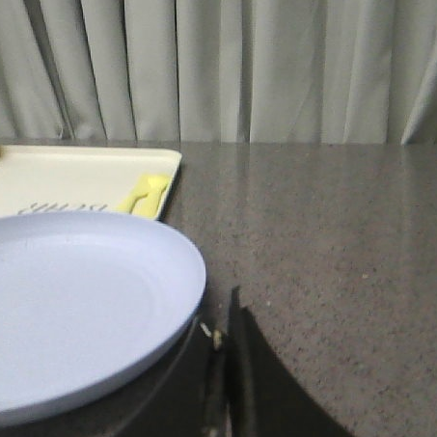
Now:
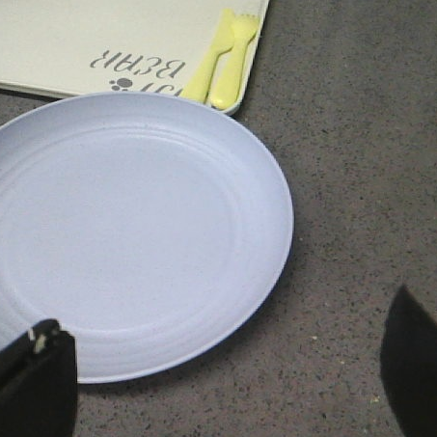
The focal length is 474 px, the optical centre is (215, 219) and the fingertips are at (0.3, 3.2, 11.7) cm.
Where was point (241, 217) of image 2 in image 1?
[160, 292]
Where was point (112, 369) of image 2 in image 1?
[4, 420]
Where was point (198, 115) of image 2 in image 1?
[117, 223]
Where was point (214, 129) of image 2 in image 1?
[133, 232]
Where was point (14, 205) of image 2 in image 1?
out of view
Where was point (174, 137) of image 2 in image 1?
[94, 244]
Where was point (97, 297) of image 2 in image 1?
[6, 369]
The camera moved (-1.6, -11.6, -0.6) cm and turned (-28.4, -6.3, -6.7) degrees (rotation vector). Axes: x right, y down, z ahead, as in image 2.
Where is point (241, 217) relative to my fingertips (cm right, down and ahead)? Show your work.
Same point in image 1: (160, 292)
Lens distortion: small
Without the rotation = (160, 292) rotated by (28.4, 6.3, 6.7) degrees = (218, 46)
Parallax in y = 46 - 217 = -171 px
Pixels from centre = 46 - 219 = -173 px
Depth = (focal length × move down - pixels from centre × move ahead) / parallax = (474 × (-11.6) - (-173) × (-0.6)) / (-171) = (-5498.4 - 103.8) / (-171) = -5602.2 / (-171) = 32.8 cm
Right of the camera = (x - centre x) × depth / focal length = (241 - 215) × 32.8 / 474 = 1.8 cm
Down from the camera = (y - centre y) × depth / focal length = (217 - 219) × 32.8 / 474 = -0.1 cm
Offset = (right, down, depth) - fingertips = (1.8, -0.1, 32.8) - (0.3, 3.2, 11.7) = (1.5, -3.3, 21.1) cm
Between the fingers? no
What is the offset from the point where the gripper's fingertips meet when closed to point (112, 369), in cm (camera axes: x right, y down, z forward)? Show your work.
Same point in image 1: (4, 420)
Lens distortion: small
Without the rotation = (4, 420) rotated by (28.4, 6.3, 6.7) degrees = (69, 151)
Parallax in y = 151 - 369 = -218 px
Pixels from centre = 151 - 219 = -68 px
Depth = (focal length × move down - pixels from centre × move ahead) / parallax = (474 × (-11.6) - (-68) × (-0.6)) / (-218) = (-5498.4 - 40.8) / (-218) = -5539.2 / (-218) = 25.4 cm
Right of the camera = (x - centre x) × depth / focal length = (112 - 215) × 25.4 / 474 = -5.5 cm
Down from the camera = (y - centre y) × depth / focal length = (369 - 219) × 25.4 / 474 = 8.0 cm
Offset = (right, down, depth) - fingertips = (-5.5, 8.0, 25.4) - (0.3, 3.2, 11.7) = (-5.8, 4.8, 13.7) cm
Between the fingers? no
